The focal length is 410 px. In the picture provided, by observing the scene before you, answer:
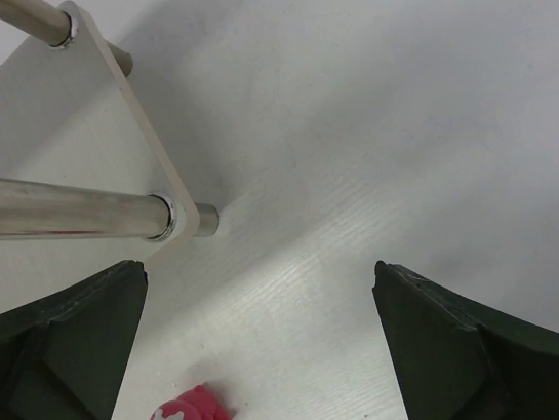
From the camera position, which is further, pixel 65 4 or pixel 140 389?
pixel 140 389

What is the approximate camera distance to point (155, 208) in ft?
0.732

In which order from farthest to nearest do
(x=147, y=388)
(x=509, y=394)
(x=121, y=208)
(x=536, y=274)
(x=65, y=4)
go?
(x=147, y=388)
(x=65, y=4)
(x=536, y=274)
(x=121, y=208)
(x=509, y=394)

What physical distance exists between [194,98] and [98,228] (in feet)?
0.487

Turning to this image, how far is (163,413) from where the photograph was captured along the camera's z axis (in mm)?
247

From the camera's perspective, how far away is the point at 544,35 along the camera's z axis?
23.5 cm

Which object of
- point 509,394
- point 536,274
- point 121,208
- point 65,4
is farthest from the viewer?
point 65,4

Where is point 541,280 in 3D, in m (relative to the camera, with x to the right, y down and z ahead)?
(0.146, 0.039, 0.232)

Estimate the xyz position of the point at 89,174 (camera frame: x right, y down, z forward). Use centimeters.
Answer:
(-12.2, -2.3, 25.3)

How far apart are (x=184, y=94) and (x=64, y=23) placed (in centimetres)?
9.4

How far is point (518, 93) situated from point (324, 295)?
16.8 cm

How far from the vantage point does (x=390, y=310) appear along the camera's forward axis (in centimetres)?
12.9

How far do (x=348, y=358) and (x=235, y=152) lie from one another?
0.522 feet

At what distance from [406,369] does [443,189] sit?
0.159 m

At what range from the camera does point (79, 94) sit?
0.258 m

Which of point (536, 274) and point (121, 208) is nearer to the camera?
point (121, 208)

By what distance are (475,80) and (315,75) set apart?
0.099 meters

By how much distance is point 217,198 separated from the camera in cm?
29.5

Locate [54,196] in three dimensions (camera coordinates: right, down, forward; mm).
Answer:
(-96, -6, 167)

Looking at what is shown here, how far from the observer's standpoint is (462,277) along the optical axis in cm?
24.4

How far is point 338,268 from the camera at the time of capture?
267 millimetres

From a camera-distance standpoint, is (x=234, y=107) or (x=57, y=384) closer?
(x=57, y=384)

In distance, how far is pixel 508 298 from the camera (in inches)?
9.31
